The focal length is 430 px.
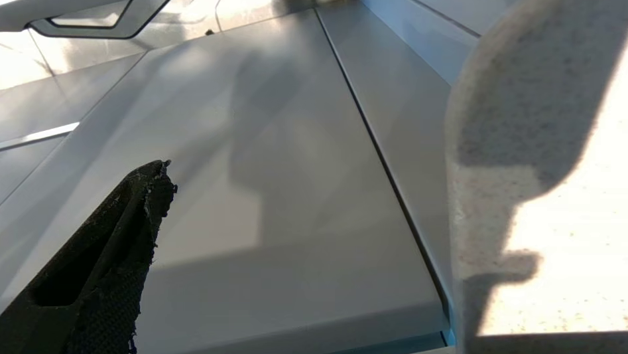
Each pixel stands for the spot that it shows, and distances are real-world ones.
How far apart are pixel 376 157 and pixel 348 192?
4.3 cm

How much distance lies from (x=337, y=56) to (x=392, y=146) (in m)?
0.229

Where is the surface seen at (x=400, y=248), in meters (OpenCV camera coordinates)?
(0.044, 0.037, 0.224)

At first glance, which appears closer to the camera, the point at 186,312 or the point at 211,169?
the point at 186,312

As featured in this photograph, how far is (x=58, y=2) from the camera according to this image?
1.736ft

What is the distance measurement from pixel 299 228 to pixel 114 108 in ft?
1.157

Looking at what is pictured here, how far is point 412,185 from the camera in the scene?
26.6 centimetres

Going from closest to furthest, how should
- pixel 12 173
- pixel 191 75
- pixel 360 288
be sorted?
1. pixel 360 288
2. pixel 12 173
3. pixel 191 75

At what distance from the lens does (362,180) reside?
28.3 centimetres

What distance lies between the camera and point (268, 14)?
2.382 feet

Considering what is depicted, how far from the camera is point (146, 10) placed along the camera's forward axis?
55.5cm

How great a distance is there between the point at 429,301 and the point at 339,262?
0.051 meters

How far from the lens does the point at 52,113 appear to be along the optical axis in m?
0.535

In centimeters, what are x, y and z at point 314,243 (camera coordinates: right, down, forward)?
(0.0, 3.7, 24.0)

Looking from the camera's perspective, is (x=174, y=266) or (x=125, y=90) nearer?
(x=174, y=266)

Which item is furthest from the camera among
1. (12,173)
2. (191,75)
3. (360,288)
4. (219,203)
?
(191,75)

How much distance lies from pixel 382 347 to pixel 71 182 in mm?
302

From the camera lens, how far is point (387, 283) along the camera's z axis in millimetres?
205

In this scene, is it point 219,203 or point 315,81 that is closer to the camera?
point 219,203

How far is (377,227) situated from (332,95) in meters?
0.199

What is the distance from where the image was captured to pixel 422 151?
0.296 m

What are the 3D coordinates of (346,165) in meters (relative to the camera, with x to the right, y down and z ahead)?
(0.022, -0.008, 0.300)

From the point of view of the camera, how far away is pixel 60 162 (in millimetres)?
398
